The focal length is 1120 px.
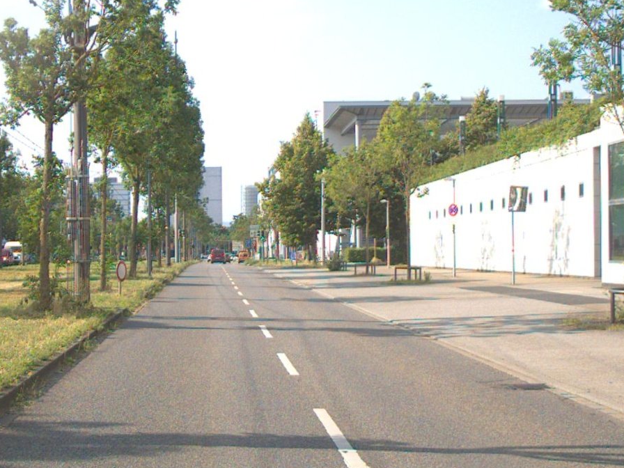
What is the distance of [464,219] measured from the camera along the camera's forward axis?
67404mm

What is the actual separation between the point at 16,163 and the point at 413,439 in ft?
217

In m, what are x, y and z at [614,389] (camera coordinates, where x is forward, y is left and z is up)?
(12.58, -3.27, -1.62)

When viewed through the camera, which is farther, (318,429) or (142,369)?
(142,369)

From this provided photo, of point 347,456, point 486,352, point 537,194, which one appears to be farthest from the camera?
point 537,194

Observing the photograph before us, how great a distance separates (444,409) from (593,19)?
44.7 feet

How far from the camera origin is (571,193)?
47918mm

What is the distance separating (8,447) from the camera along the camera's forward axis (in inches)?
326

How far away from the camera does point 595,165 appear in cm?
4518

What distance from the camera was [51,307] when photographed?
21.3 metres

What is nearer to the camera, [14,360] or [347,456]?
[347,456]

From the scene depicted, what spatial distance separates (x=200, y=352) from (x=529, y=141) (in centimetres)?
4054

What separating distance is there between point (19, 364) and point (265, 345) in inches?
241

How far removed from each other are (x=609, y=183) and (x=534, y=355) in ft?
69.4

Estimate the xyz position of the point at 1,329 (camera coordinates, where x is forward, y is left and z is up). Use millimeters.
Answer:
(17093, 4812, -1417)

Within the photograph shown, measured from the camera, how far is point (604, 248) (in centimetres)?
4443

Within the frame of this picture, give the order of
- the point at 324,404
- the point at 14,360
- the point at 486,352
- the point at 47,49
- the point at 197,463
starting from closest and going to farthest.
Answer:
the point at 197,463 < the point at 324,404 < the point at 14,360 < the point at 486,352 < the point at 47,49

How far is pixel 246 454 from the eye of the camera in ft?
27.1

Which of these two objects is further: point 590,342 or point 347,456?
point 590,342

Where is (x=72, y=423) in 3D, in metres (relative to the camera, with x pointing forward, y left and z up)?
(9.44, 2.05, -1.54)

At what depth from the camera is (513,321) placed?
22.6 m

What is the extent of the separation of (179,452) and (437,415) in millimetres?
3052

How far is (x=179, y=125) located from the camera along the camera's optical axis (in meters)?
45.4
